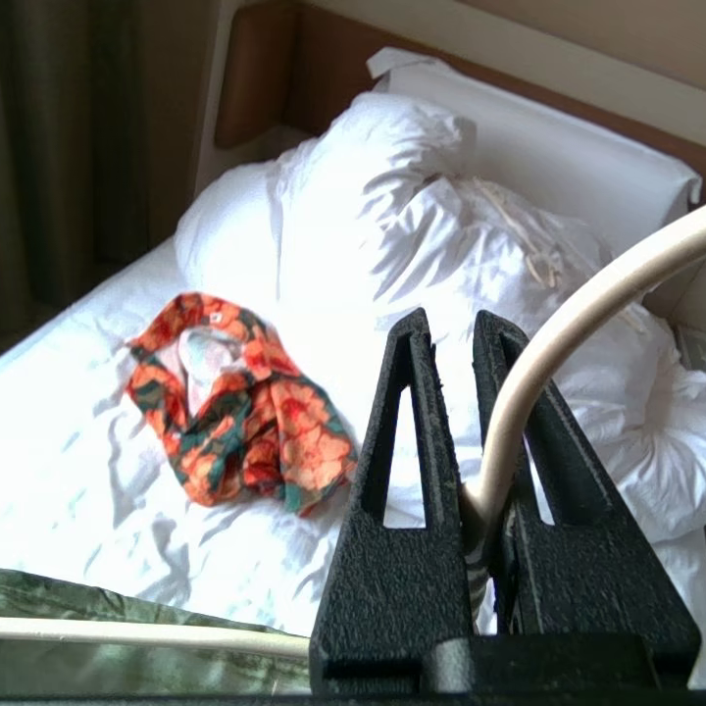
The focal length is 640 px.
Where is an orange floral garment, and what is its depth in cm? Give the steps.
Location: (241, 418)
Opposite edges: (170, 463), (293, 363)
Size in pixels = √((293 - 170)² + (463 - 363)²) = 159 px
Physical size ≈ 22.5 cm
Depth = focal length · physical size / size in pixels = 640 · 22.5 / 159 = 90.6 cm
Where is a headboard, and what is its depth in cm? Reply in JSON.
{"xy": [298, 52], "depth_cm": 146.8}
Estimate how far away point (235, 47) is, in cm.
131.7
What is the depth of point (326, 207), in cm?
96.1
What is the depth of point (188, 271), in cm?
117.2
